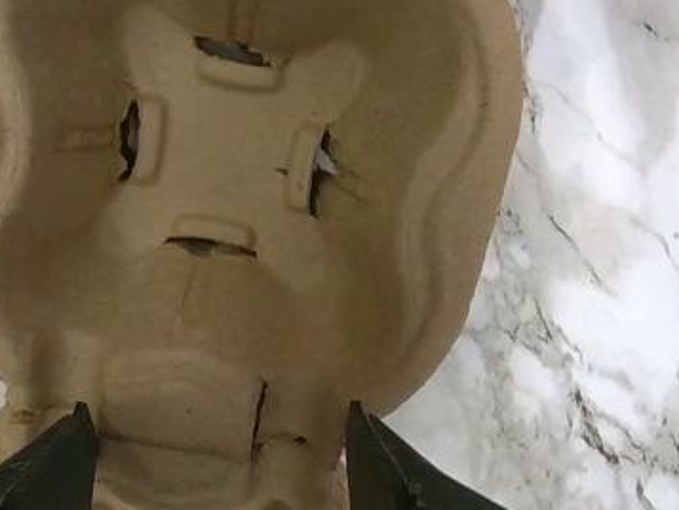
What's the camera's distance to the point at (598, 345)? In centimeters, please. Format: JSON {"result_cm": 22.9}
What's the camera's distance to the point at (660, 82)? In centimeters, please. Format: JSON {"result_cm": 21.1}
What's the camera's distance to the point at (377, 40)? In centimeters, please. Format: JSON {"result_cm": 15.4}
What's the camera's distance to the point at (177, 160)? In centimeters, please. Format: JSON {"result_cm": 17.5}
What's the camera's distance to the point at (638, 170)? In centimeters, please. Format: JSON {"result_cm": 21.6}
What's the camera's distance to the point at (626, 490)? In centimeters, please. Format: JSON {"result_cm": 24.4}
